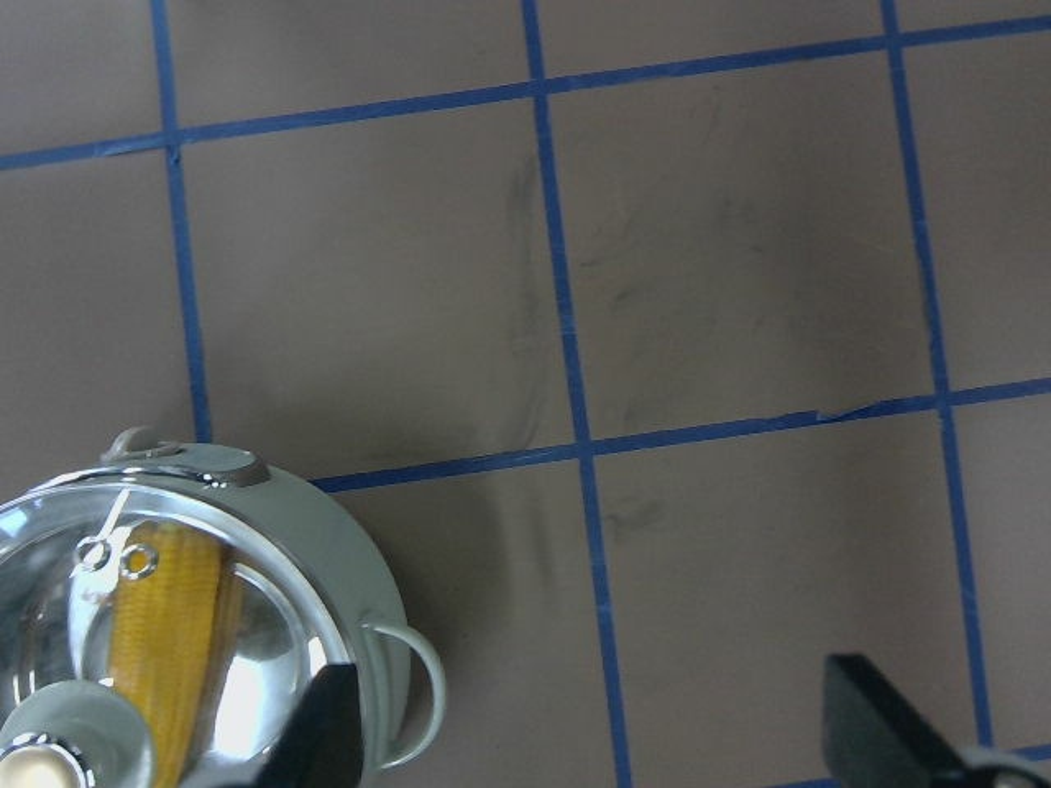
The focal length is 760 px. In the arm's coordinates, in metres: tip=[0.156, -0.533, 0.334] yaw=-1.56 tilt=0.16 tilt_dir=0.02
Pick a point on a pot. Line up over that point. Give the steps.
Pot: pixel (353, 575)
Spot straight below the gripper: (552, 517)
Error right in the picture ≈ -0.106 m
Error up in the picture ≈ -0.019 m
Picture right, in the arm's axes = (cos(yaw), sin(yaw)) = (cos(-1.56), sin(-1.56)) = (0.011, -1.000)
Picture up, in the arm's axes = (-sin(yaw), cos(yaw)) = (1.000, 0.011)
Move = error right · picture right + error up · picture up = -0.106 · (0.011, -1.000) + (-0.019) · (1.000, 0.011) = (-0.020, 0.106) m
Goal = tip + move = (0.156, -0.533) + (-0.020, 0.106) = (0.136, -0.427) m
Distance to move = √((-0.020)² + 0.106²) = 0.108 m
Lined up already (within 0.02 m)? 0.108 ≥ 0.02, so no
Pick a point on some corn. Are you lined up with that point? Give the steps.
Corn: pixel (166, 624)
Spot straight below the gripper: (552, 517)
Error right in the picture ≈ -0.204 m
Error up in the picture ≈ -0.043 m
Picture right, in the arm's axes = (cos(yaw), sin(yaw)) = (cos(-1.56), sin(-1.56)) = (0.011, -1.000)
Picture up, in the arm's axes = (-sin(yaw), cos(yaw)) = (1.000, 0.011)
Move = error right · picture right + error up · picture up = -0.204 · (0.011, -1.000) + (-0.043) · (1.000, 0.011) = (-0.045, 0.204) m
Goal = tip + move = (0.156, -0.533) + (-0.045, 0.204) = (0.111, -0.329) m
Distance to move = √((-0.045)² + 0.204²) = 0.209 m
Lined up (within 0.02 m)? 0.209 ≥ 0.02, so no
